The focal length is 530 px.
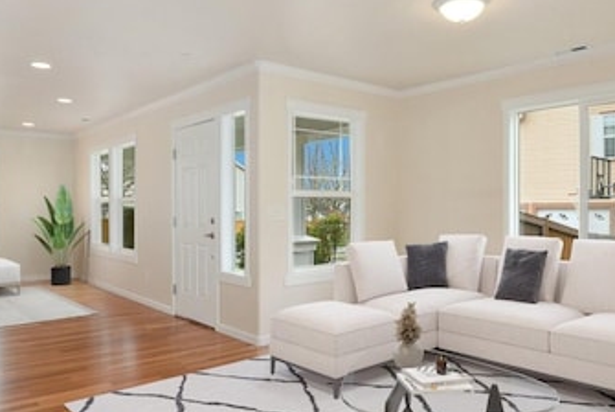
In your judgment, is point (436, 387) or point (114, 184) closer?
point (436, 387)

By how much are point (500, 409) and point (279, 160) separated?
3162mm

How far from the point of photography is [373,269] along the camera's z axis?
4345mm

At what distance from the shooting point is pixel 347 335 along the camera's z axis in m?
3.38

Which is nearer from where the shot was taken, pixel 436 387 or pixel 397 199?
pixel 436 387

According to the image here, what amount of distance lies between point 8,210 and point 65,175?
1.03m

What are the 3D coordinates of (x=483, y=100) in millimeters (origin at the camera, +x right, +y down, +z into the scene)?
(1705, -1013, 5161)

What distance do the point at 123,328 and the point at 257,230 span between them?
1.82 metres

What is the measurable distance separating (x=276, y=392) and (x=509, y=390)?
1.57 m

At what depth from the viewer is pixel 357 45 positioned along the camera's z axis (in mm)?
4260

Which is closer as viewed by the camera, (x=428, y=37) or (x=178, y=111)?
(x=428, y=37)

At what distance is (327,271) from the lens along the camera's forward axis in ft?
17.4

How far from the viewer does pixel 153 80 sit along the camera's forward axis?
17.4 feet

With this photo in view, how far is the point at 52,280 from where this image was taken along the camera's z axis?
27.2 ft

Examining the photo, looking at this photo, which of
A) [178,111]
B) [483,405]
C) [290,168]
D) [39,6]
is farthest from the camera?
[178,111]

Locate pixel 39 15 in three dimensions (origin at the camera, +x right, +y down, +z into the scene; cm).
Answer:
(-178, -126, 361)

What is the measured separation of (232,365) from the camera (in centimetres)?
406

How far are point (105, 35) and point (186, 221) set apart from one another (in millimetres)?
2237

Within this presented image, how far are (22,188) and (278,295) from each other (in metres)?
5.84

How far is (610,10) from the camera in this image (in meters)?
3.52

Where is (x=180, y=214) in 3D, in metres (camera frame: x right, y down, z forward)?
(-1.38, 0.10, 5.83)

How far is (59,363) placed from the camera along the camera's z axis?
4118 mm

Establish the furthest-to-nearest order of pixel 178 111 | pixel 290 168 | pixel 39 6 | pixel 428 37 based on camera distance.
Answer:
pixel 178 111
pixel 290 168
pixel 428 37
pixel 39 6
